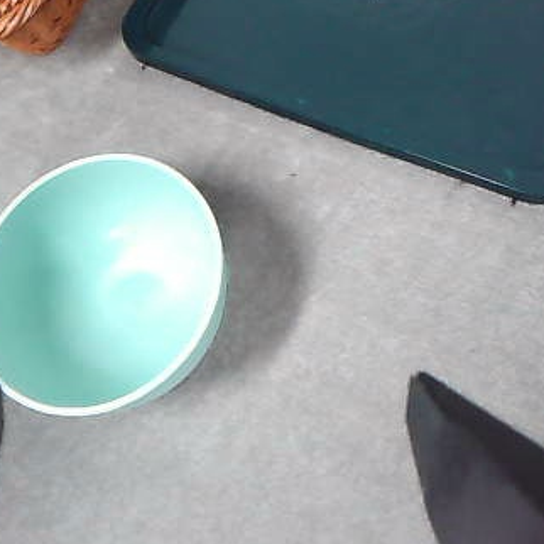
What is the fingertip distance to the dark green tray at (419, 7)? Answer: From the fingertips, the distance to the dark green tray comes to 32.6 cm.
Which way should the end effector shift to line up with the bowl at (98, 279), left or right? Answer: To reach the bowl, the hand has to go left.
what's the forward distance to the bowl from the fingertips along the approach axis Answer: Projected onto the approach axis, the distance from the fingertips to the bowl comes to 23.0 cm.
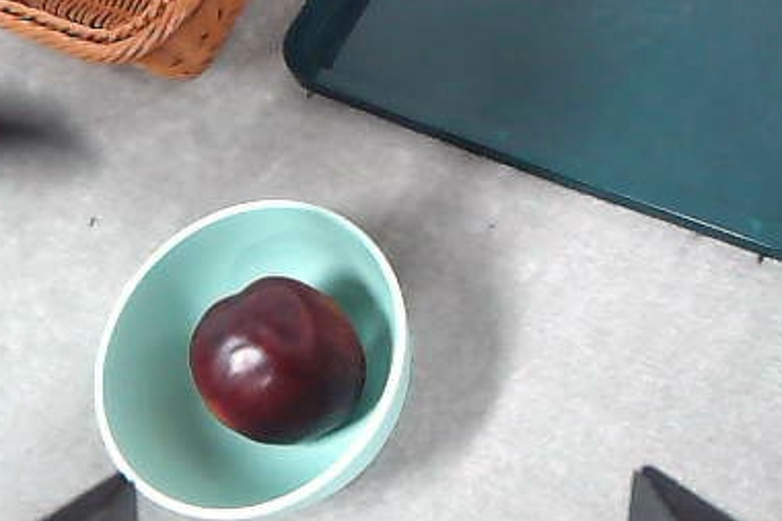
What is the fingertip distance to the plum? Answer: From the fingertips, the distance to the plum comes to 18.6 cm.
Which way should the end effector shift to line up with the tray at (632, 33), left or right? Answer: To reach the tray, the hand has to go right.
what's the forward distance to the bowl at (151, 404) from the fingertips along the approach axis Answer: Projected onto the approach axis, the distance from the fingertips to the bowl comes to 19.5 cm.
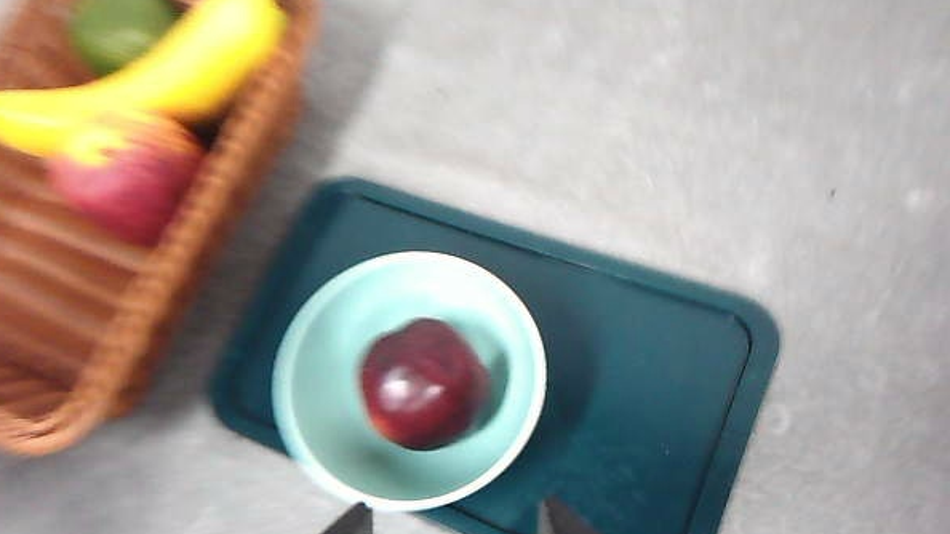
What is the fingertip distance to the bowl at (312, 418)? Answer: From the fingertips, the distance to the bowl at (312, 418) comes to 22.1 cm.
